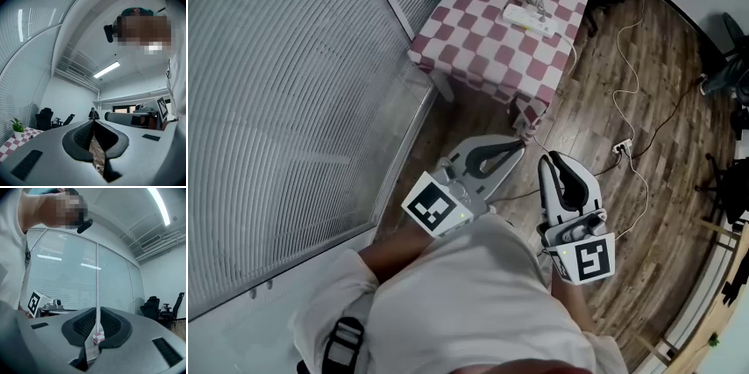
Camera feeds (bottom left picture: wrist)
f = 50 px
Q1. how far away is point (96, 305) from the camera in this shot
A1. Around 0.769 m

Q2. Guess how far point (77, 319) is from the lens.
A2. Around 0.068 m

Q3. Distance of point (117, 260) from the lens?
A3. Around 1.272 m

